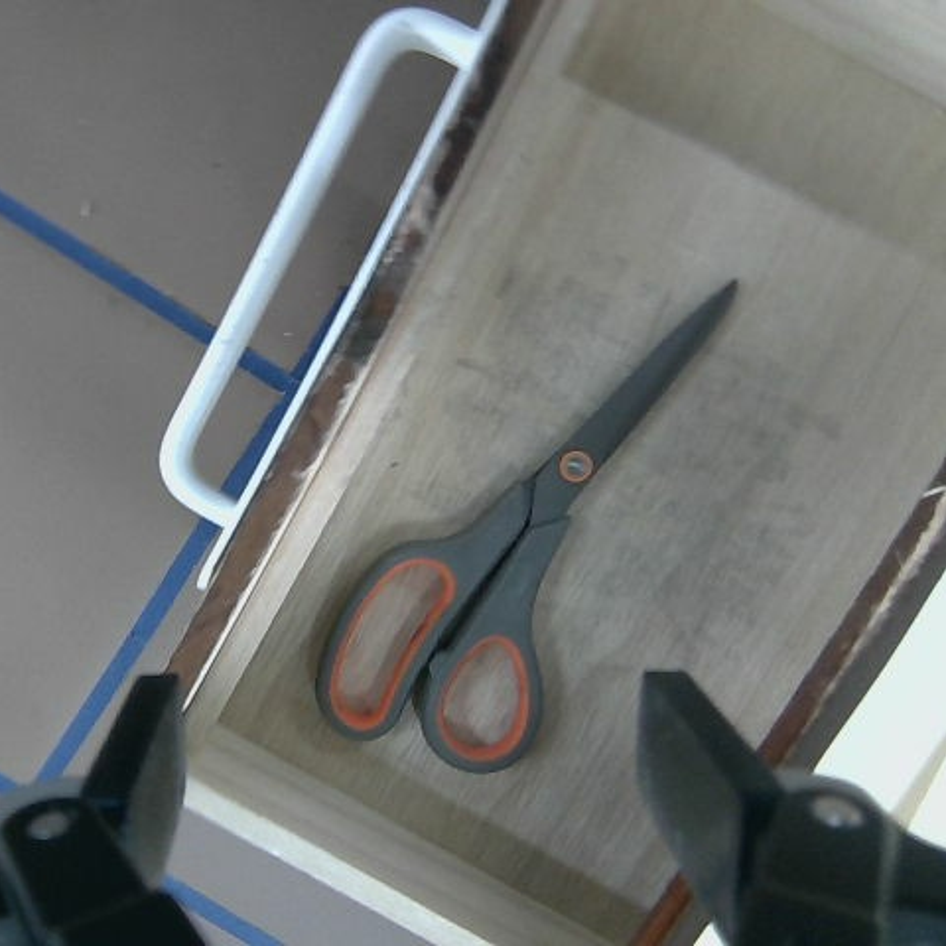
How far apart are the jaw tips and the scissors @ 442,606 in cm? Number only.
14.9
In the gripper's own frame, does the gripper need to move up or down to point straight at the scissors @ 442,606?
down
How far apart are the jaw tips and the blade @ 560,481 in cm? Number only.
16.1
